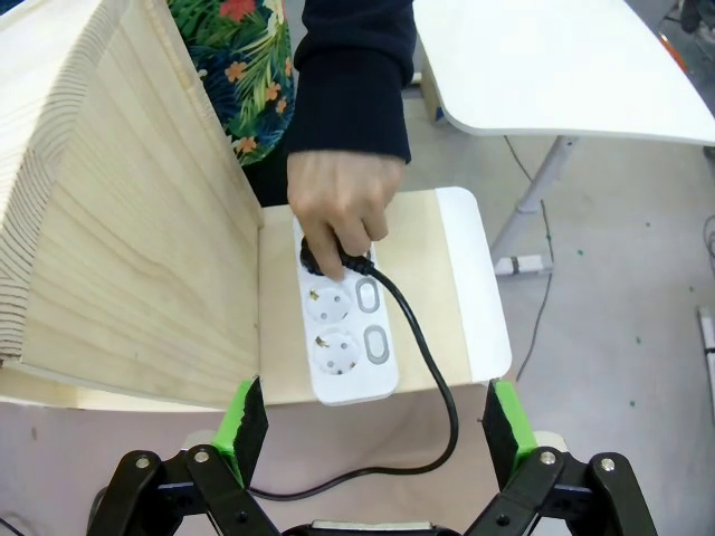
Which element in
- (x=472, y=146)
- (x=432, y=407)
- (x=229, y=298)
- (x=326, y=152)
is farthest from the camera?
(x=472, y=146)

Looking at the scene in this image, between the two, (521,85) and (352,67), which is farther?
(521,85)

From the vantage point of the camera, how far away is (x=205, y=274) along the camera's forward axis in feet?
0.80

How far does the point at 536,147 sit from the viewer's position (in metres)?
1.60

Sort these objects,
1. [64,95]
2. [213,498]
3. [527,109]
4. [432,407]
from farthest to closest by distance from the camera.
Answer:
[527,109], [432,407], [64,95], [213,498]

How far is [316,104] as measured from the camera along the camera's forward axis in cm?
26.8

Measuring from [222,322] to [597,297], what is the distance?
4.734 feet

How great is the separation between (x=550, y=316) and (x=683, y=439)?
0.79 meters

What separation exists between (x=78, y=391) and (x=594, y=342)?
147.3 cm

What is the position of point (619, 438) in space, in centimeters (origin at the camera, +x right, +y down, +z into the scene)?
(92.0, 56.7, 114.0)

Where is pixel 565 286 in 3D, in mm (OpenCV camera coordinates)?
(756, 33, 1348)

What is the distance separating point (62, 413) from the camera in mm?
386

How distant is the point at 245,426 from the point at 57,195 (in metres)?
0.10

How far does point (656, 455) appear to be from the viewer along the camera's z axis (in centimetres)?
109.8

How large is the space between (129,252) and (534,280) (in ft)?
4.62

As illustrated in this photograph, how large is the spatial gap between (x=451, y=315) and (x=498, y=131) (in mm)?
315

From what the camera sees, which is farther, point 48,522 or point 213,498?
point 48,522

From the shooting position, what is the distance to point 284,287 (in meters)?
0.38

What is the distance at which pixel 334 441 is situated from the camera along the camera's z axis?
1.228 ft

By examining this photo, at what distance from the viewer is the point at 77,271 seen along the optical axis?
11.8cm

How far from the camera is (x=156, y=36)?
17.4cm

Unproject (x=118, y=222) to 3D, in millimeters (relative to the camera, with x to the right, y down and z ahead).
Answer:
(-100, -23, 148)

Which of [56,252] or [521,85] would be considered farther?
[521,85]
